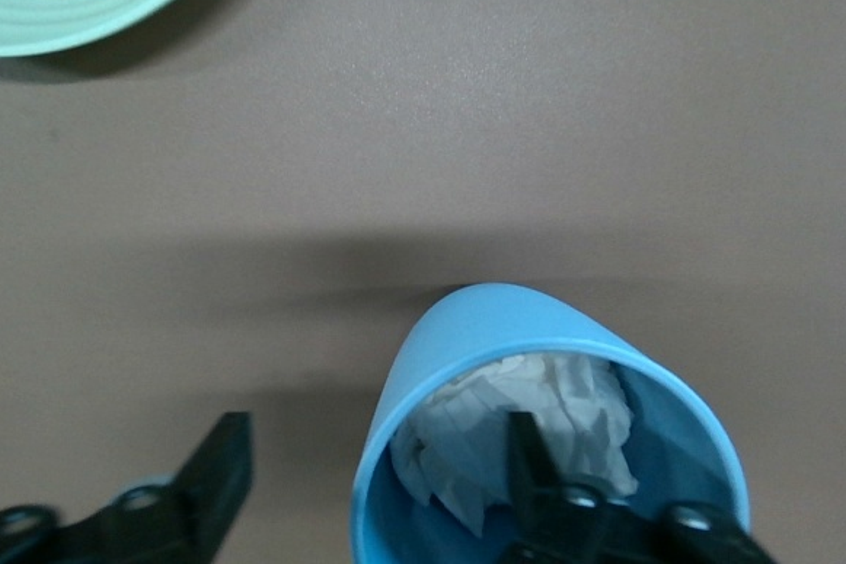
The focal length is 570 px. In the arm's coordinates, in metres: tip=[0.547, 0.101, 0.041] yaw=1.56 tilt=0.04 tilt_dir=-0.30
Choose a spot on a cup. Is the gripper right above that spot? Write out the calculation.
Cup: at (679, 451)
Where the gripper would land: (378, 433)
Gap right in the picture ≈ 0.075 m
Gap up in the picture ≈ 0.010 m, after correcting for the viewing angle (in raw pixels, the point is below the landing spot)
Picture right, in the arm's axes = (cos(yaw), sin(yaw)) = (cos(1.56), sin(1.56)) = (0.011, 1.000)
Picture up, in the arm's axes = (-sin(yaw), cos(yaw)) = (-1.000, 0.011)
Move = gap right × picture right + gap up × picture up = 0.075 × (0.011, 1.000) + 0.010 × (-1.000, 0.011) = (-0.009, 0.075) m
Goal = tip + move = (0.547, 0.101) + (-0.009, 0.075) = (0.538, 0.176) m
Length of the move = √((-0.009)² + 0.075²) = 0.076 m
Lined up (within 0.02 m)? 0.076 ≥ 0.02, so no
